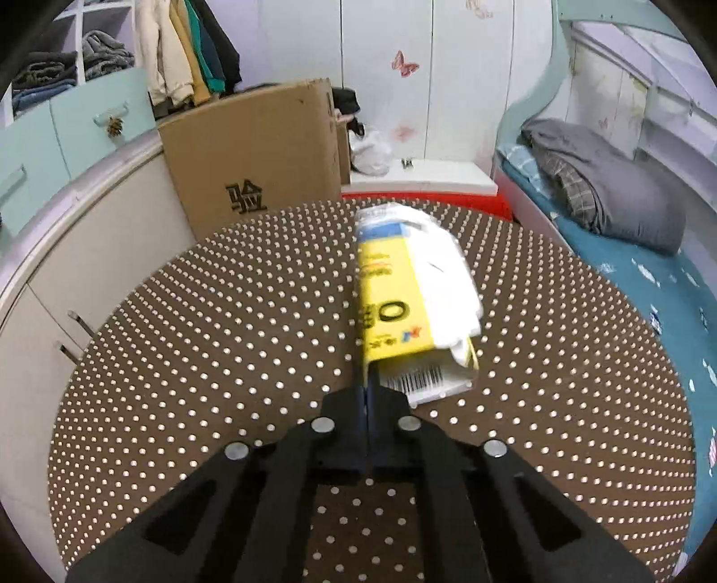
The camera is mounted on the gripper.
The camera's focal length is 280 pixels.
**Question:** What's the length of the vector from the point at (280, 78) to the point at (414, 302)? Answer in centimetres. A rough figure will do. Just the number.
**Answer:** 133

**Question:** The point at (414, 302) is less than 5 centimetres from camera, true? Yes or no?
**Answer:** No.

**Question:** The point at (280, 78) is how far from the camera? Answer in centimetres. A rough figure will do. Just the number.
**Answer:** 90

